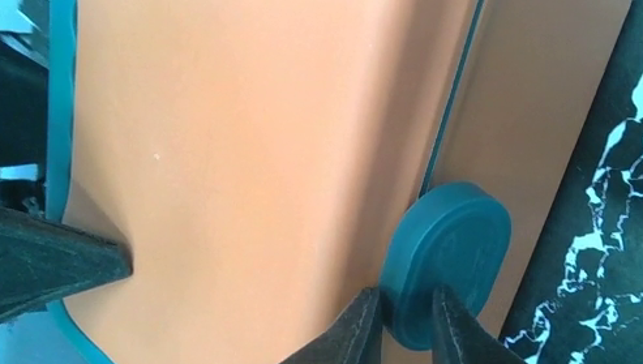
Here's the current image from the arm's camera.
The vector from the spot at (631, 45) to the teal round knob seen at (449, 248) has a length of 14.2 centimeters.
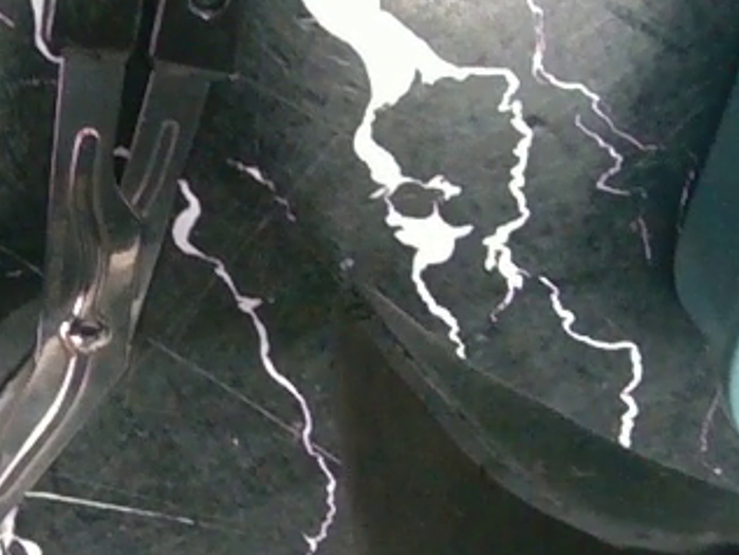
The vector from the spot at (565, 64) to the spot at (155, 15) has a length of 5.7 centimeters.
